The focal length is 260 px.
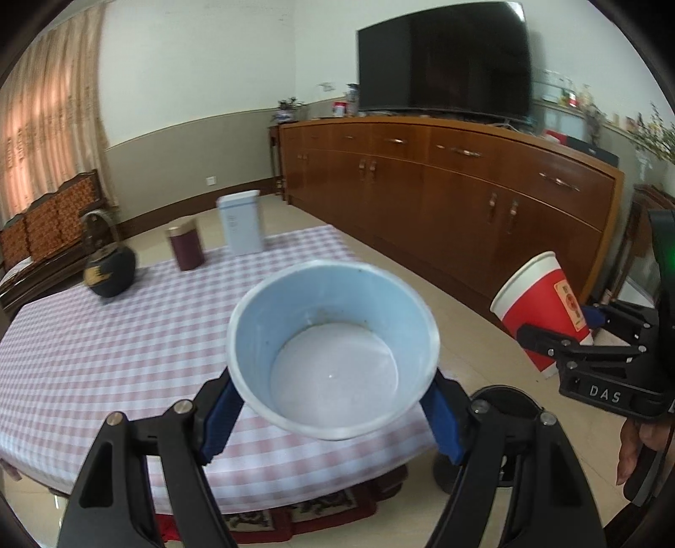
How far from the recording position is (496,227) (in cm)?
78.7

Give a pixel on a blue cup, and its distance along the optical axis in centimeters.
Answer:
(333, 350), 13.2 centimeters

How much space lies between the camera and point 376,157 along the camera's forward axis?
1.189 meters

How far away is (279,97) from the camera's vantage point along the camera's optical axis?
2158mm

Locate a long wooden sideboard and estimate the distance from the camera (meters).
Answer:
[464,185], 0.840 meters

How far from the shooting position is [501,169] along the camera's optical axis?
26.57 inches

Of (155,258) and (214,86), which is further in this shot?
(214,86)

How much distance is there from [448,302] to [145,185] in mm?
2710

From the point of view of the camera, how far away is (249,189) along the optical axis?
2.542 meters

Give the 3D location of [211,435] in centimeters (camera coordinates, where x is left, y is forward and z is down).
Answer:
(4.0, 7.0, 5.0)

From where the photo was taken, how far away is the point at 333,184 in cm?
160.4

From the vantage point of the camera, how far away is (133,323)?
1.153 ft

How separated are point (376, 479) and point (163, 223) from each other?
275.8cm

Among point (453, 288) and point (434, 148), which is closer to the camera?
point (434, 148)

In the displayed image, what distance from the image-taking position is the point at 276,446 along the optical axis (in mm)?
203

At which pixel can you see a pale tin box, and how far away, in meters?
(240,223), 0.485 meters

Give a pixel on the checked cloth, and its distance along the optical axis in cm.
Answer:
[126,337], 32.3 cm

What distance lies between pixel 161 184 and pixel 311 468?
2.724 m

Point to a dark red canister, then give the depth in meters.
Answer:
(185, 248), 0.463 meters

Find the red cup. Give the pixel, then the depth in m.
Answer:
(542, 307), 0.133 m

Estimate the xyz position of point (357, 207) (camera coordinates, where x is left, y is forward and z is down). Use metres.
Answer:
(-0.163, 1.488, -0.479)

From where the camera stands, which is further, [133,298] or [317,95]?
[317,95]

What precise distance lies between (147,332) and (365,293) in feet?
1.235
